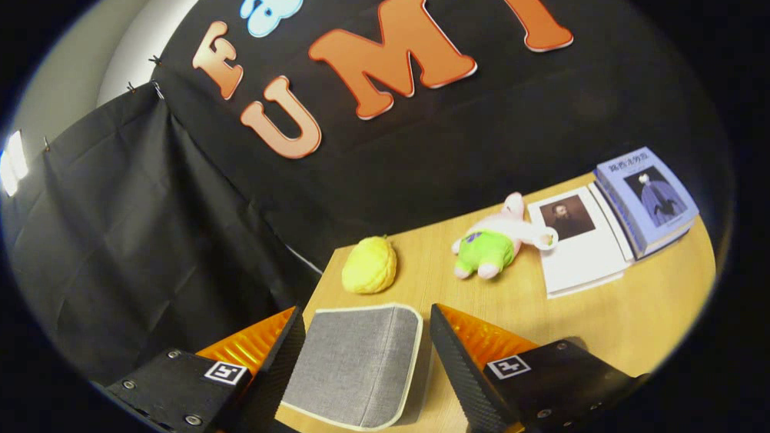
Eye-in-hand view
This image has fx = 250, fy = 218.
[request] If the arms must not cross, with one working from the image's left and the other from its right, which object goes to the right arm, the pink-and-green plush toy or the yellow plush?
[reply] the pink-and-green plush toy
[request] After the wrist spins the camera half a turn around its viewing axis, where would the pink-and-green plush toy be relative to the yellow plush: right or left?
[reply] left
